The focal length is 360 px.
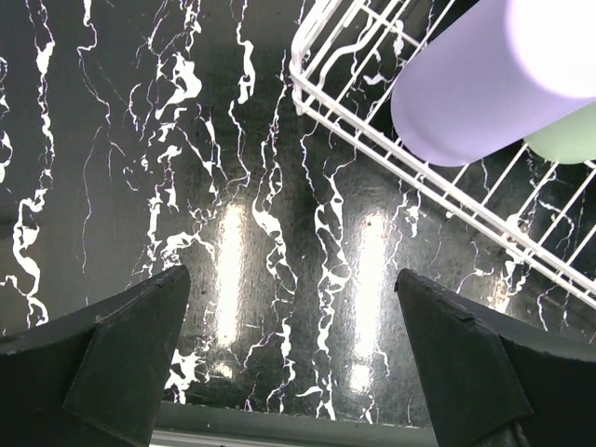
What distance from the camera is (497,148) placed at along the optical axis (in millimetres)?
215

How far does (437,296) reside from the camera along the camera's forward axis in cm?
11.1

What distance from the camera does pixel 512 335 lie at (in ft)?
0.263

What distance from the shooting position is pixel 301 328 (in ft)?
1.064

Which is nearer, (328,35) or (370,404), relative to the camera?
(328,35)

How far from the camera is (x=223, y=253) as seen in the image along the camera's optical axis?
1.053 feet

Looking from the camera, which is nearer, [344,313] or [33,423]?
[33,423]

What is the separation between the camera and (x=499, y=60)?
0.479ft

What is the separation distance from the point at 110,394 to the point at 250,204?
23.9 cm

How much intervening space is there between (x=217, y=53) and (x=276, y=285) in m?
0.206

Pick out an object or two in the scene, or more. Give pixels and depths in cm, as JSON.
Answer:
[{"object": "lilac cup", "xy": [484, 84], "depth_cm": 16.0}]

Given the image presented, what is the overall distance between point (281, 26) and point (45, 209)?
0.264m

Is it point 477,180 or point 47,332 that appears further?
point 477,180

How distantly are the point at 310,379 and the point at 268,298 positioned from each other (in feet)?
0.274

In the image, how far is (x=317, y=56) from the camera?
30.5 centimetres

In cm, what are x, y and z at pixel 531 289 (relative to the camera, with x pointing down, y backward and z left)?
(5.5, -31.6, -20.4)

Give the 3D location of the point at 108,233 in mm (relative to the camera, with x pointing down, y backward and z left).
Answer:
(6, -322, 170)

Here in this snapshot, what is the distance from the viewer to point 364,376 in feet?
1.071
